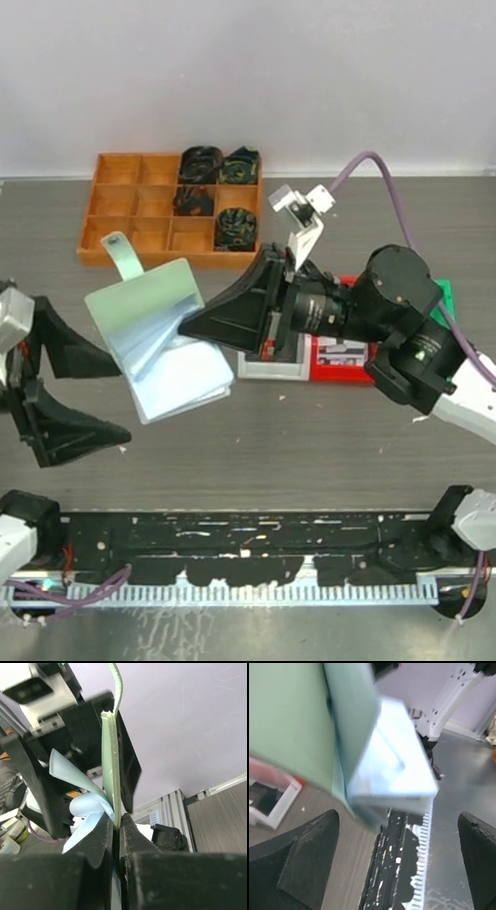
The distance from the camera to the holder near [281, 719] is eighty-five millimetres.
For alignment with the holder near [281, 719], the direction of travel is left.
